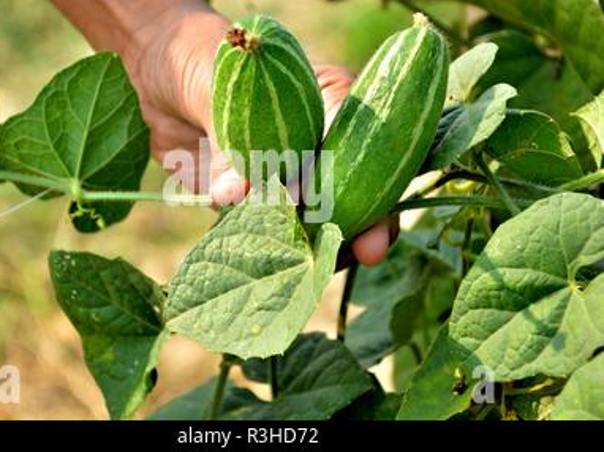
- The striped green gourd at (386, 127) — how long is it? Reply in plain English.
- Roughly 100mm.
- Can you measure the striped green gourd at (386, 127) to the green leaf at (252, 280)? Reply in plain English.
- That's roughly 89mm.
- the striped green gourd at (386, 127), width
Reply in plain English.
- Probably around 42mm.
- For this image, determine the depth of the striped green gourd at (386, 127). Reply in plain English.
- I'd say 819mm.
